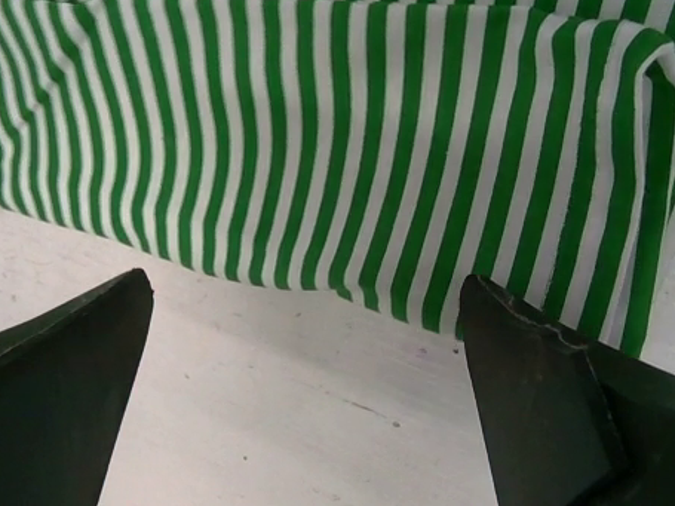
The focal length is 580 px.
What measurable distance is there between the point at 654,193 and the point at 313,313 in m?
0.112

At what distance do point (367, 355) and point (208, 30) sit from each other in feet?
0.380

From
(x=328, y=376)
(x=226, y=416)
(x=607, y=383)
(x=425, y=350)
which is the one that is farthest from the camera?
(x=226, y=416)

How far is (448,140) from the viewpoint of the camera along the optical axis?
5.93 inches

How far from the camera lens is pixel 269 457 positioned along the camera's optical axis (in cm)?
24.4

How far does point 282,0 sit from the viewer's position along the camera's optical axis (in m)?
0.151

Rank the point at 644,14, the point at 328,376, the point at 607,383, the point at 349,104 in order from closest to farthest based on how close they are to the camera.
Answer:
the point at 607,383, the point at 644,14, the point at 349,104, the point at 328,376

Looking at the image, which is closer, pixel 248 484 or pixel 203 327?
pixel 203 327

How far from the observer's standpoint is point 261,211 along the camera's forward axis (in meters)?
0.178

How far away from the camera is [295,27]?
15.1 cm

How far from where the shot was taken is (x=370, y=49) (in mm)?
147

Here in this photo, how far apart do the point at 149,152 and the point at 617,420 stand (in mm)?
157

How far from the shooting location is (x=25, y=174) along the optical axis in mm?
207

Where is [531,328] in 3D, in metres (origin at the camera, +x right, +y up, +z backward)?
(0.034, -0.013, -0.104)

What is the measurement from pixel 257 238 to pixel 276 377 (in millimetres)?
66

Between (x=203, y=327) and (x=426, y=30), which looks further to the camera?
(x=203, y=327)

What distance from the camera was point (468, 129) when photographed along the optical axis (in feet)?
0.484

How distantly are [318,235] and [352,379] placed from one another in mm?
61

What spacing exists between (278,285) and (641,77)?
0.115 metres

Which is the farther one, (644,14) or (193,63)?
(193,63)

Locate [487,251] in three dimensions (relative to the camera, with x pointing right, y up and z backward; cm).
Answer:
(4.1, 0.1, -15.9)

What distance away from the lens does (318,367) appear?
21.2cm

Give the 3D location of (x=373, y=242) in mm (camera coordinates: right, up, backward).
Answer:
(10, 3, -170)
